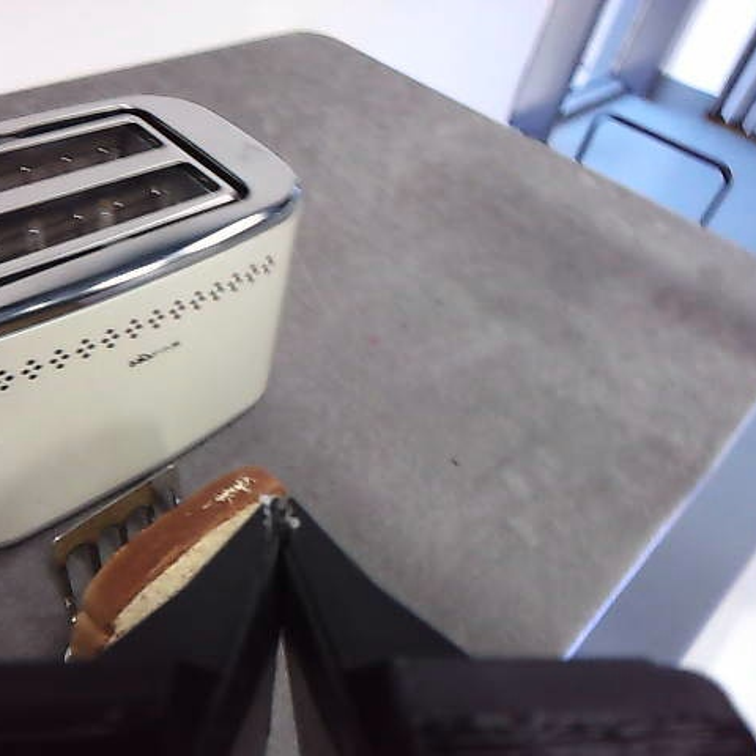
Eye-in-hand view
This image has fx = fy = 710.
Question: How far should the hand move laterally to line up with the bread at (158, 563)? Roughly is fine.
Answer: left by 0.05 m

Question: how far ahead along the gripper direction is the bread at (158, 563)
Roughly is fine.
Answer: approx. 0.11 m

Question: Is the toaster at (44, 292) leftwards compared to the claw?
Answer: yes

Question: Give the along-axis distance from the fingertip plane to the toaster at (44, 292). Roughly is fine.
Answer: approx. 0.19 m

